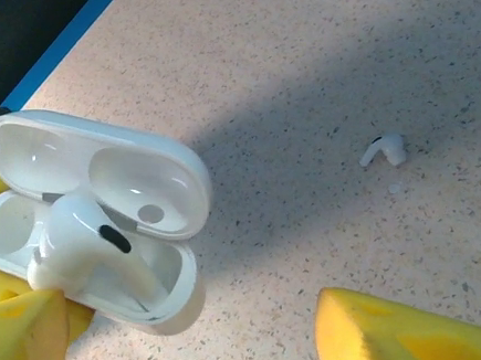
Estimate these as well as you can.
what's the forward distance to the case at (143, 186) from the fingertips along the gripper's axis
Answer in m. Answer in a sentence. For the fingertips to be even with the case at (143, 186), the arm must advance 0.015 m.
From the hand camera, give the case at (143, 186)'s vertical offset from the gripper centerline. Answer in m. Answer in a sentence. The vertical component of the case at (143, 186)'s offset from the gripper axis, in the wrist image, is 0.022 m up.
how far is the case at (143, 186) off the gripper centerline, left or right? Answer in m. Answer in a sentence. The sideways correction needed to align the end effector with the case at (143, 186) is 0.011 m left.
